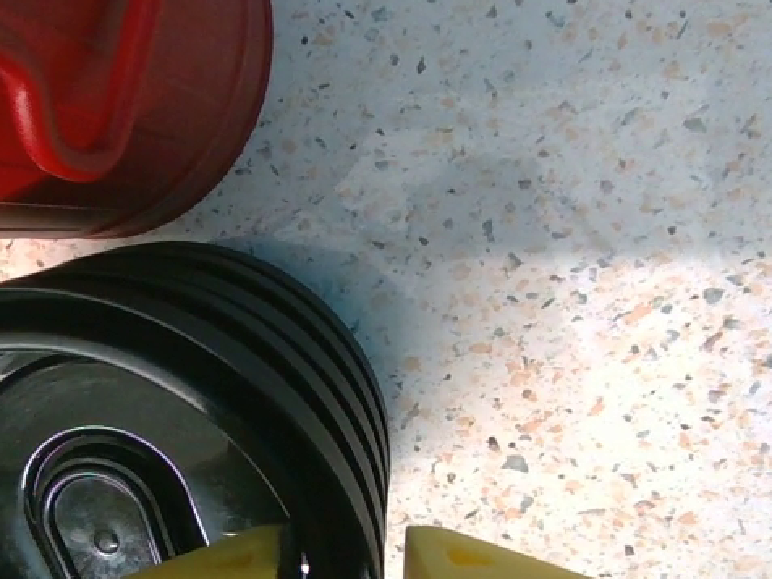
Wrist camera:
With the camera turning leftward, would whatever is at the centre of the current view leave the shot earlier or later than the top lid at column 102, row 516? earlier
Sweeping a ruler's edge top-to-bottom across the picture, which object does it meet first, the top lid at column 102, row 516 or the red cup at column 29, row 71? the red cup
